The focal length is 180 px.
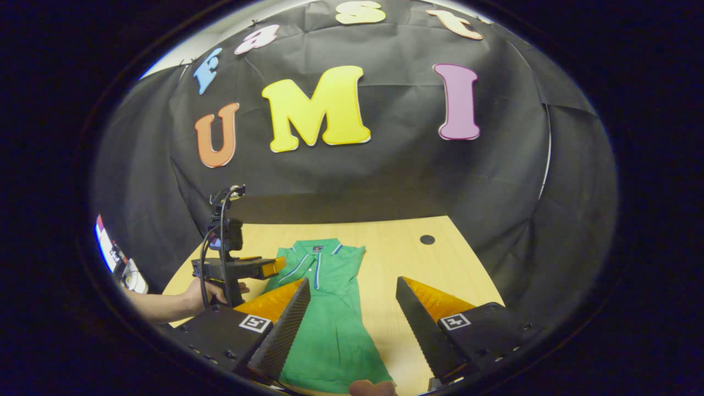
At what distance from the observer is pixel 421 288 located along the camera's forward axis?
11.4 centimetres

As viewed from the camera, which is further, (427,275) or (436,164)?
(436,164)

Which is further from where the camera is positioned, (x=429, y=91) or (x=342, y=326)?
(x=429, y=91)

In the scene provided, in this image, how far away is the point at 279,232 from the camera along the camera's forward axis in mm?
672

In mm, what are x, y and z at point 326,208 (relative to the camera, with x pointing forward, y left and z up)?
(666, 101, -25)

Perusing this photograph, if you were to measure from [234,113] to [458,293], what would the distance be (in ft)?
3.31

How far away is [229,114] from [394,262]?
868 mm

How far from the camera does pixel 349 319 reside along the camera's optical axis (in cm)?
32.0

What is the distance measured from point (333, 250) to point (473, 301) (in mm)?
466

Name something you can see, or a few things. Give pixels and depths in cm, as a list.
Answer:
- shirt (324, 319): 32.2 cm

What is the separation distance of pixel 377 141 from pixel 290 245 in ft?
1.64

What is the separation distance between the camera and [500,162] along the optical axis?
1.541ft

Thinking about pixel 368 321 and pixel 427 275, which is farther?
pixel 427 275

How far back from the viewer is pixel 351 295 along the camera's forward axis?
1.276 ft

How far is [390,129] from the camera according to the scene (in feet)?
1.58

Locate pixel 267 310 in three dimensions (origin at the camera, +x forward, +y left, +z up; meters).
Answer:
(0.083, 0.055, -0.078)

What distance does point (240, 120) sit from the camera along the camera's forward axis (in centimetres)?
50.1

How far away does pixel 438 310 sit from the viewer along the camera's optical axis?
81 millimetres
